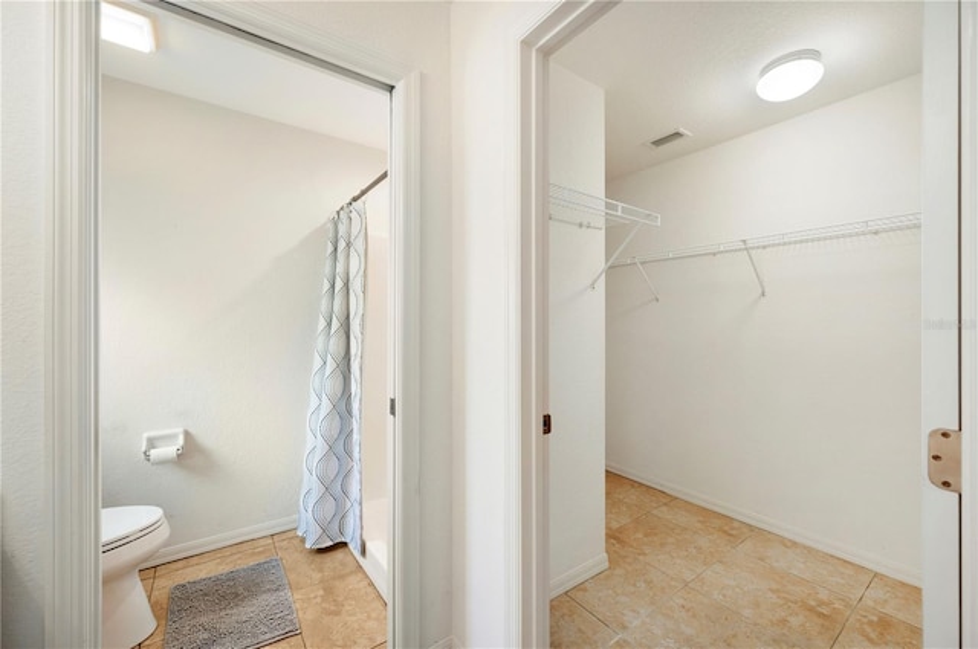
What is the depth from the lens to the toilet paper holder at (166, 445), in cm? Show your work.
Edge pixels: (141, 445), (185, 445)
Physical size across the line of sight ≈ 22.7 cm
Size in pixels = 185 - 141 = 44 px
Focal length ≈ 380 px
Distance = focal length × physical size / size in pixels = 380 × 22.7 / 44 = 196.0 cm
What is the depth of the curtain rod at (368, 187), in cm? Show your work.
Edge pixels: (347, 204), (388, 171)
Physical size across the line of sight ≈ 26.9 cm
Size in pixels = √((388 - 347)² + (204 - 171)²) = 53 px
Distance = focal length × physical size / size in pixels = 380 × 26.9 / 53 = 192.9 cm
